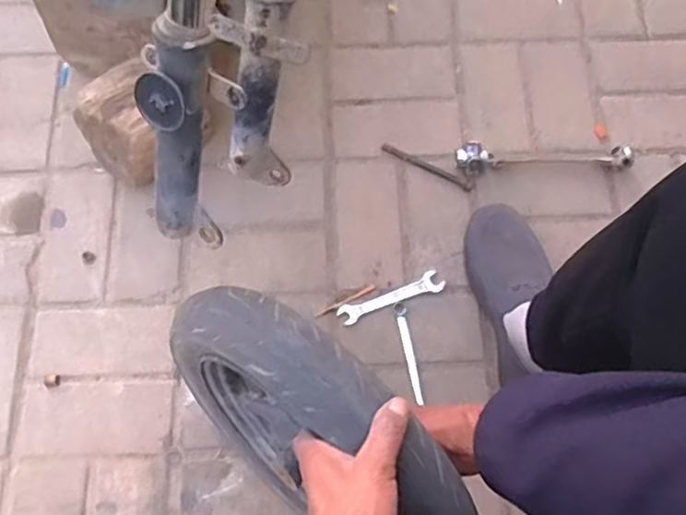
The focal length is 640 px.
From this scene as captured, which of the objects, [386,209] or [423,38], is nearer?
[386,209]

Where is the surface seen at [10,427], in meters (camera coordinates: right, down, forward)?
(-0.428, 0.219, 0.821)

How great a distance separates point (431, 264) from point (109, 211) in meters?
0.465

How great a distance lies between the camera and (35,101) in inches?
38.33

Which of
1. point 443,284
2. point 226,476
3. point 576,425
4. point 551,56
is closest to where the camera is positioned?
point 576,425

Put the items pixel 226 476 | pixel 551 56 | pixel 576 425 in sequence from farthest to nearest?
pixel 551 56 > pixel 226 476 > pixel 576 425

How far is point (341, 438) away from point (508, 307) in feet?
1.267

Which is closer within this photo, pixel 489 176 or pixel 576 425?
pixel 576 425

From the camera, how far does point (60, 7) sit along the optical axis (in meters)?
0.867

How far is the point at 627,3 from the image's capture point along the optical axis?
41.01 inches

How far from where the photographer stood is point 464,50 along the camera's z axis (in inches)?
39.96

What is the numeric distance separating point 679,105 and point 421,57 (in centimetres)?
39.9

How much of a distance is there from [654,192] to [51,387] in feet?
2.458

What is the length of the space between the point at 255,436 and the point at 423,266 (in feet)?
1.083

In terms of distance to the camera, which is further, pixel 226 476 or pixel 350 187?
pixel 350 187

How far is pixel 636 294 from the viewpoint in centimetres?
42.3

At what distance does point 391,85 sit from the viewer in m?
0.994

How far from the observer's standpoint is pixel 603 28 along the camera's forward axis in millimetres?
1030

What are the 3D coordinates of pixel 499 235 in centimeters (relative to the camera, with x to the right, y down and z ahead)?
(20.2, -2.8, 82.3)

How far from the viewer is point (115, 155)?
2.843 ft

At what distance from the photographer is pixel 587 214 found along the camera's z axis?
2.986 ft

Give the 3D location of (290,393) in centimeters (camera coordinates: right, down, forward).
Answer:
(-3.8, 9.9, 46.6)

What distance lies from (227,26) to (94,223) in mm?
450
